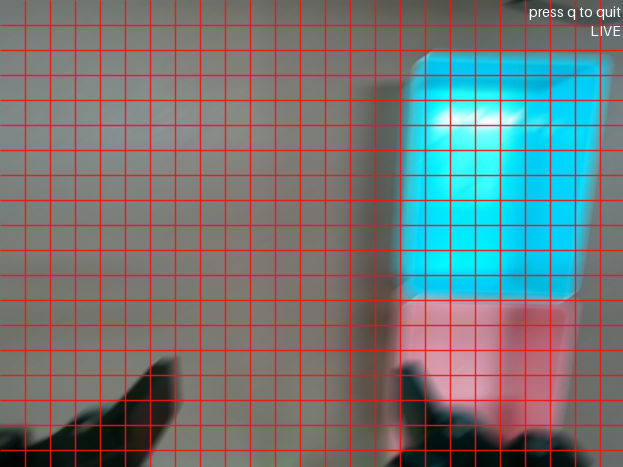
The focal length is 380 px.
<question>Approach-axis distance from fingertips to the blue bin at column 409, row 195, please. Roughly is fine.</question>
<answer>36 cm</answer>
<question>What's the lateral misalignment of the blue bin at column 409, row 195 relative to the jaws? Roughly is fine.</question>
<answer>right 14 cm</answer>
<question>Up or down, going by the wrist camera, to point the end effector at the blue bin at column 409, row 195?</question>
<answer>up</answer>
